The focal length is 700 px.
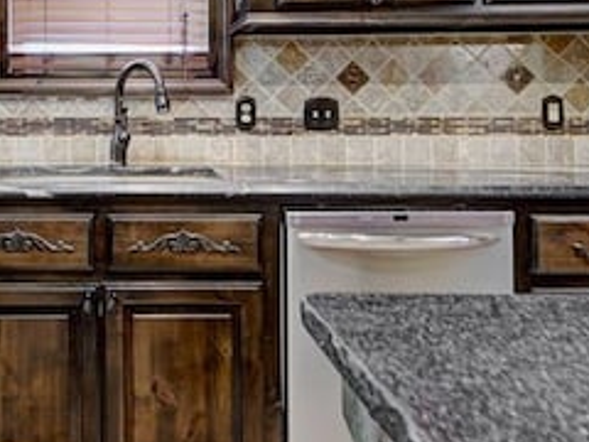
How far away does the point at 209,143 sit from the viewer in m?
2.62

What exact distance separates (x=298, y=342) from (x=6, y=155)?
1.24m

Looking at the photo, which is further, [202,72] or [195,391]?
[202,72]

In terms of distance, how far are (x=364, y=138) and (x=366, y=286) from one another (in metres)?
0.79

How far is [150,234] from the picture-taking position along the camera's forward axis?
2004 mm

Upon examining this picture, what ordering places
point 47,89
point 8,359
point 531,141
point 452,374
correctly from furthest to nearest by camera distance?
point 531,141 > point 47,89 > point 8,359 > point 452,374

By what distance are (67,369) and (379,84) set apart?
154 cm

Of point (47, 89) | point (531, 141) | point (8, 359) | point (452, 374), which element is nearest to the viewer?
point (452, 374)

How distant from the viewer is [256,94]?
8.71ft

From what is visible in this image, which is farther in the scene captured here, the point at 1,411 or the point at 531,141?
the point at 531,141

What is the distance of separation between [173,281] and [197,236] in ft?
0.48

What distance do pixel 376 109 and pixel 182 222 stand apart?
105 cm

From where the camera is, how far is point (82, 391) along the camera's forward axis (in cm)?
201

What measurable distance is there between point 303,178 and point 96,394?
2.97ft

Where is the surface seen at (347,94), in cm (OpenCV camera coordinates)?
(18, -48, 273)

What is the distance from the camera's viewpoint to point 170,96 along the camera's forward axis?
255 centimetres

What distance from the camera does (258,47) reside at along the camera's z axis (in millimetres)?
2628

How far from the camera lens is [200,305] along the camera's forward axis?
6.76 feet

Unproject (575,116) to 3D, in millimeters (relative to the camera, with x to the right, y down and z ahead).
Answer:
(1000, -412, 2926)

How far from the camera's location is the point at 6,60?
2412 millimetres

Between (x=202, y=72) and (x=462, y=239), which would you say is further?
(x=202, y=72)

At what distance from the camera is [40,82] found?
8.01ft

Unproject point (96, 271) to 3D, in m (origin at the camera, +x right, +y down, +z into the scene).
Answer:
(-0.57, 0.15, 1.99)
